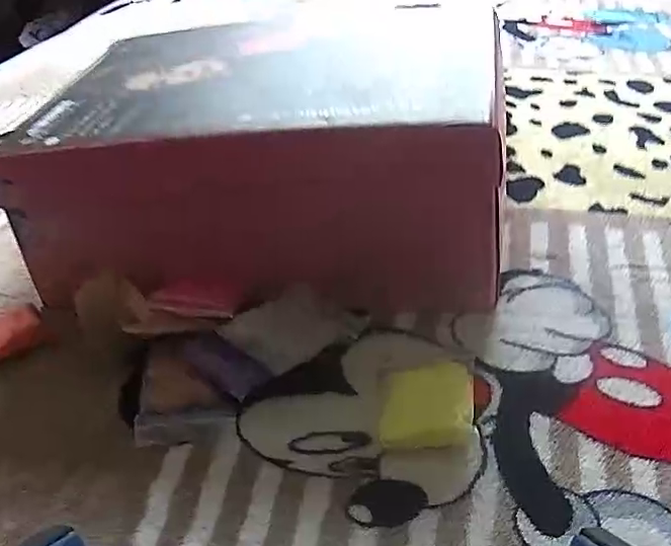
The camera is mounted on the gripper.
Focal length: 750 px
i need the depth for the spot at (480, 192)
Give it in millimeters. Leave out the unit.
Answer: 354
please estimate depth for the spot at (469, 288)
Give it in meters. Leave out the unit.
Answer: 0.386
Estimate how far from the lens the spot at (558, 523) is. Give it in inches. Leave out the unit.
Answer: 11.1
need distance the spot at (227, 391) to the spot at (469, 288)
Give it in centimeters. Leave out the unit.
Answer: 13.4
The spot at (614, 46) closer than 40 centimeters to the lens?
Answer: no
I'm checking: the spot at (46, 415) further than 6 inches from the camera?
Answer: yes
